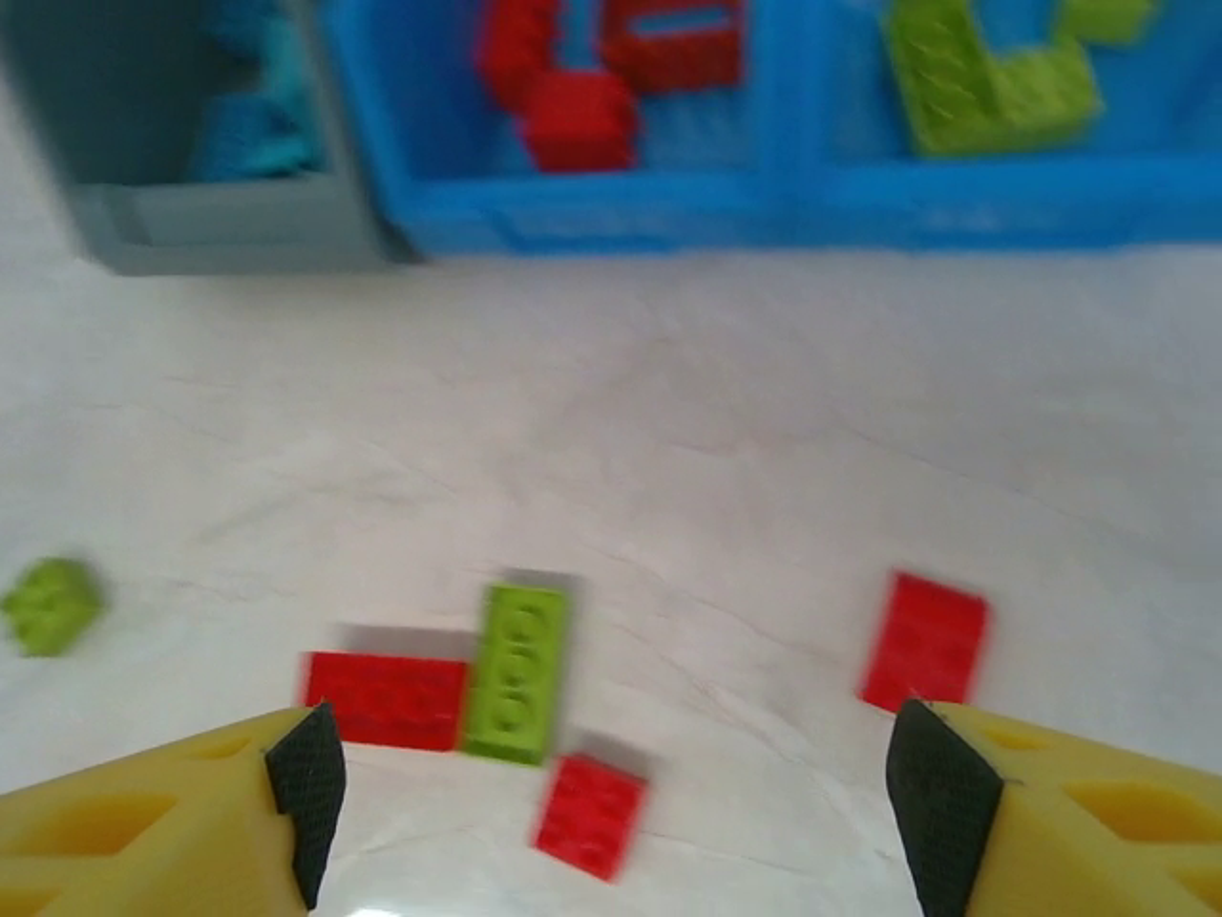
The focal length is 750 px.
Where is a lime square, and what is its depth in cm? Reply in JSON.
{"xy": [48, 602], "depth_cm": 32.8}
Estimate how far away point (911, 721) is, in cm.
8.7
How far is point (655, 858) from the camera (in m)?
0.259
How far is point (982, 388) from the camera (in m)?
0.276
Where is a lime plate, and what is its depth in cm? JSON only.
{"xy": [518, 669], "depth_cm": 27.9}
